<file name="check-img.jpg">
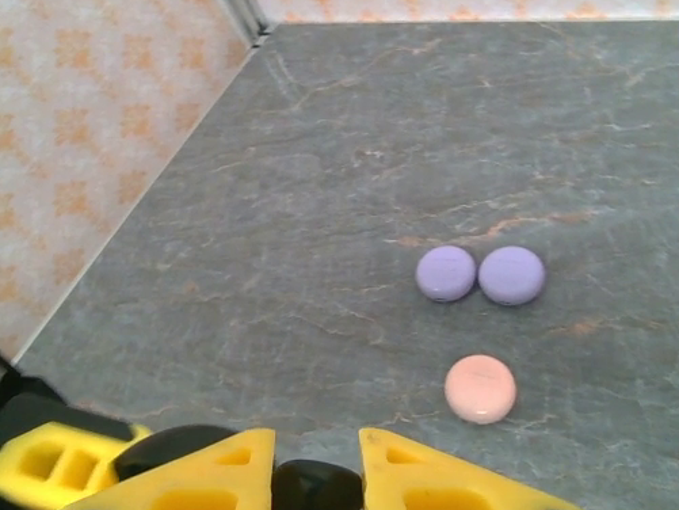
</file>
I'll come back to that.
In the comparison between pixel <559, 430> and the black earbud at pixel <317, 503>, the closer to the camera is the black earbud at pixel <317, 503>.
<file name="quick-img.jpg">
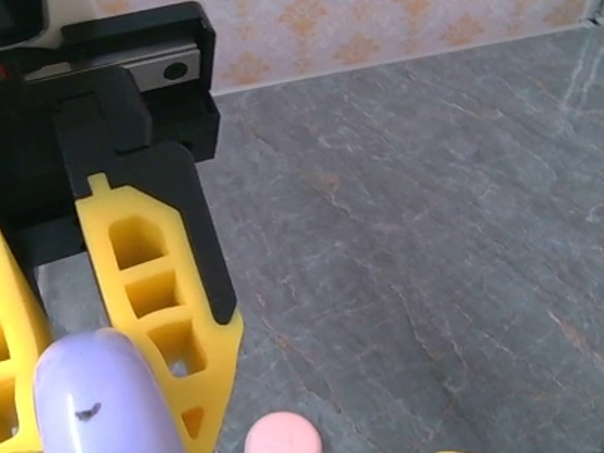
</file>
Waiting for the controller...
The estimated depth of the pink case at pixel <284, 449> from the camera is 14 inches.
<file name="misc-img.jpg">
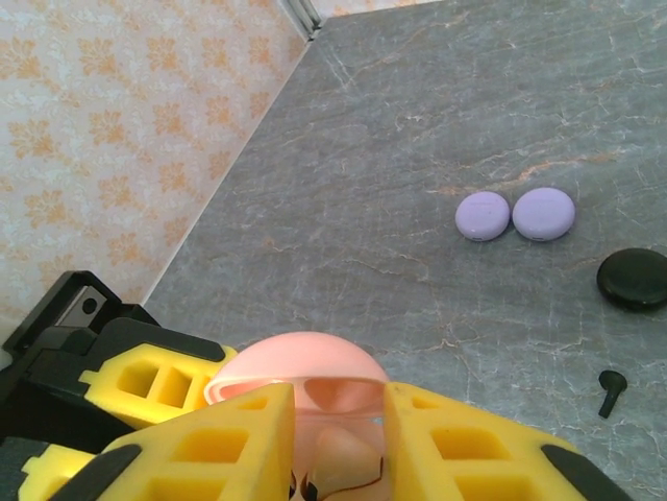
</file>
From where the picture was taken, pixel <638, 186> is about 13 inches away.
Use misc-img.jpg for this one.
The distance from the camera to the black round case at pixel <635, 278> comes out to 11 inches.
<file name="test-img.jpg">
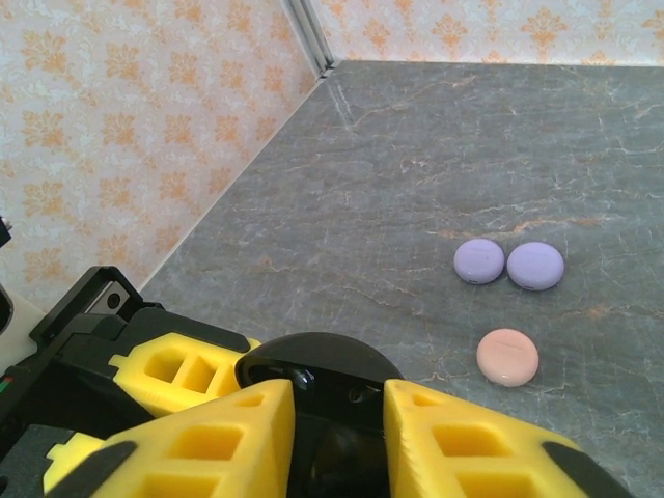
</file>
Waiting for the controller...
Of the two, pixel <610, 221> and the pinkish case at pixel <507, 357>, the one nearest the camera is the pinkish case at pixel <507, 357>.
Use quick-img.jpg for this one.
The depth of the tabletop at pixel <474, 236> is 20 inches.
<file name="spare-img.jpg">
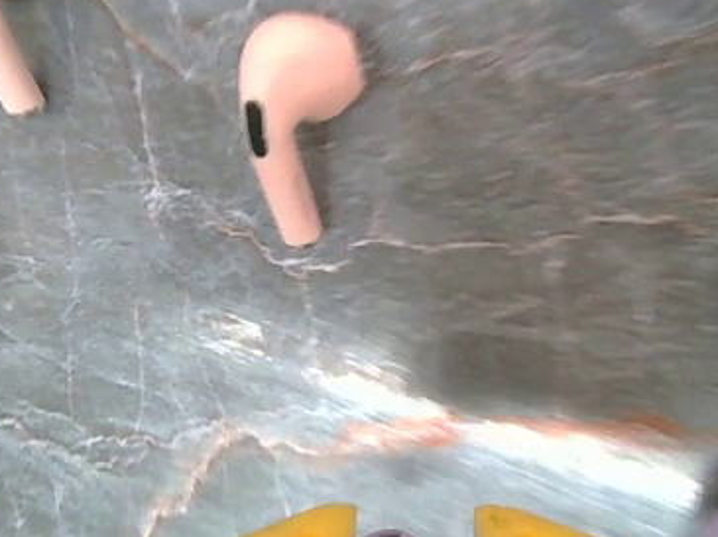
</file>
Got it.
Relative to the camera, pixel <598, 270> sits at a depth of 4 inches.
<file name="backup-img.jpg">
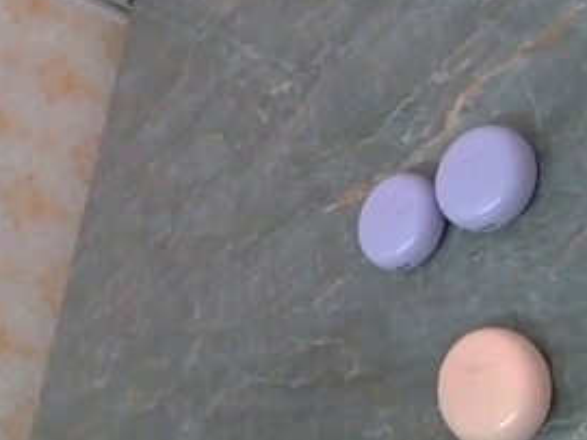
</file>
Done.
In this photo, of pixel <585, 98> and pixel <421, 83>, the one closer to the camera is pixel <585, 98>.
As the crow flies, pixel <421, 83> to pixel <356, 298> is 5 inches.
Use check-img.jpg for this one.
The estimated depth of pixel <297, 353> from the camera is 19 inches.
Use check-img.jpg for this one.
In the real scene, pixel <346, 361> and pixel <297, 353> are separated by 2 inches, point to point.
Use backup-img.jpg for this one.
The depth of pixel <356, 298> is 18 inches.
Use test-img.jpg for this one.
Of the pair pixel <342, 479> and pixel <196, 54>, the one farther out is pixel <196, 54>.
